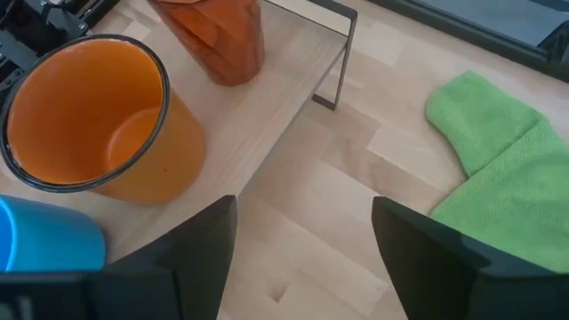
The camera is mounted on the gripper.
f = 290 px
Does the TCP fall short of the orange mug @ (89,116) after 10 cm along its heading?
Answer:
yes
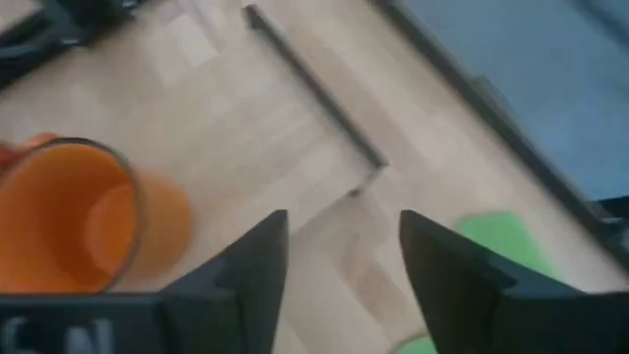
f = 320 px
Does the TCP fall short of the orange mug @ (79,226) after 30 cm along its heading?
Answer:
no
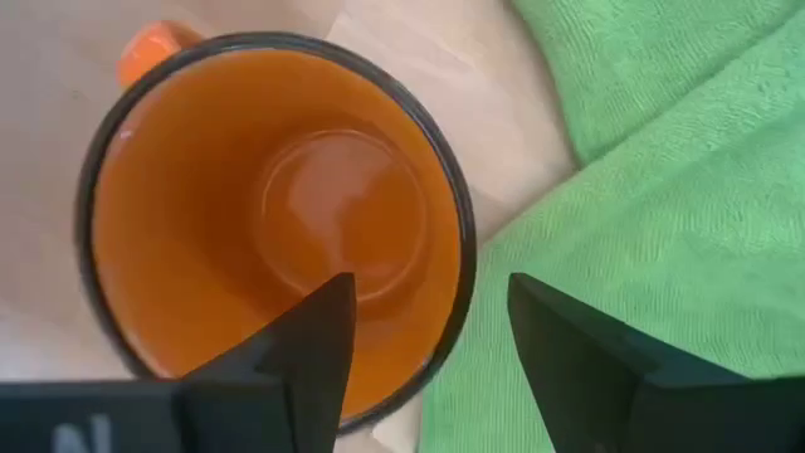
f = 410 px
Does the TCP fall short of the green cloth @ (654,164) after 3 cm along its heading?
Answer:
yes
